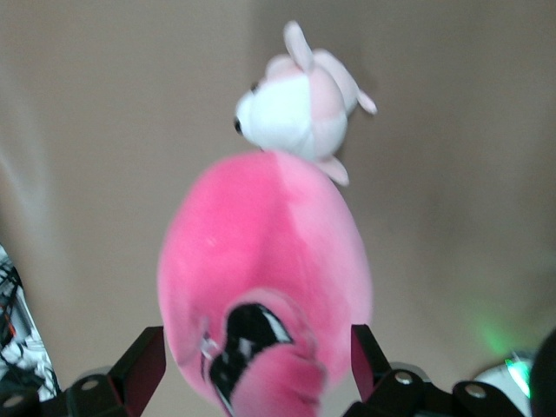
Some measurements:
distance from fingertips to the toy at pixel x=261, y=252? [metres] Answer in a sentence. The Euclidean distance from the gripper fingertips to the toy at pixel x=261, y=252 is 0.039 m.
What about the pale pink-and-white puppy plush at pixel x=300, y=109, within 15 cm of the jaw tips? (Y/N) N
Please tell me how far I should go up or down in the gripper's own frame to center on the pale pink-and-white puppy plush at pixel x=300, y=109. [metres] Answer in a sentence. The TCP, moving up or down in gripper coordinates to center on the pale pink-and-white puppy plush at pixel x=300, y=109, needs to go 0.134 m up.
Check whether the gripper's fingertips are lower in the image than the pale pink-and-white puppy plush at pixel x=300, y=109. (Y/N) Y.
